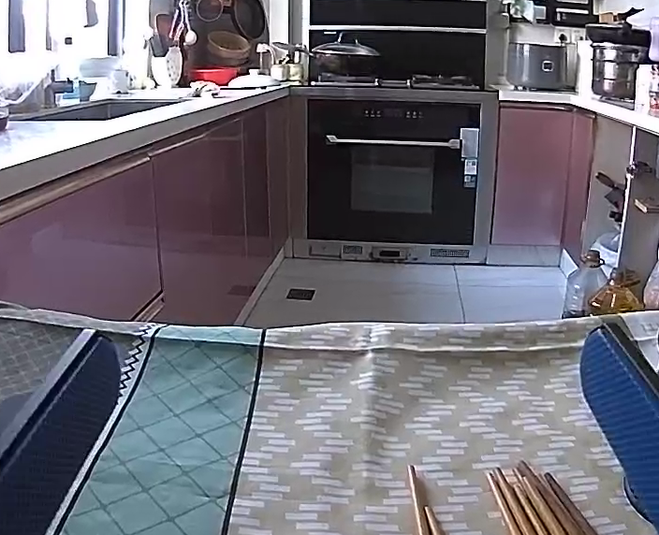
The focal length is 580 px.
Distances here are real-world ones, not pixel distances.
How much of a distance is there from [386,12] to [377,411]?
8.595ft

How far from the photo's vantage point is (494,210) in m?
2.488

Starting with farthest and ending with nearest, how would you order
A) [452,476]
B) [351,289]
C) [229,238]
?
[351,289] → [229,238] → [452,476]

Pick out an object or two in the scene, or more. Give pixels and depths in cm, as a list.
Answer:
- patterned tablecloth [309, 462]: 32.1 cm

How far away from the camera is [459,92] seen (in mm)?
2305

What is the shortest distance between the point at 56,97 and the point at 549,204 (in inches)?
80.01

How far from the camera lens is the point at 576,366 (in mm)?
404

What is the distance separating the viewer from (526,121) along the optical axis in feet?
7.602

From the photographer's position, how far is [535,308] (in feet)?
7.061

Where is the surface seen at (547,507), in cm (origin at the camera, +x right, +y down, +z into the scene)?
(11.2, 13.2, 27.3)

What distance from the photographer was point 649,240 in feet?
5.418

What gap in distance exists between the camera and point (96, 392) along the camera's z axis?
0.099 metres

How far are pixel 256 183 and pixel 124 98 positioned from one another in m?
0.558

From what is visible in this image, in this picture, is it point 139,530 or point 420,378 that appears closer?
point 139,530

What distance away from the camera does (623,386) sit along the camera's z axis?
0.302 feet

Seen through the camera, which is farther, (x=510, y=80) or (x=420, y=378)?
(x=510, y=80)

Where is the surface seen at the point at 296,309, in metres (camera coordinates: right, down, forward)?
(-0.125, 0.158, 2.171)

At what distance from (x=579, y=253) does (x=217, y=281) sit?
4.894 feet
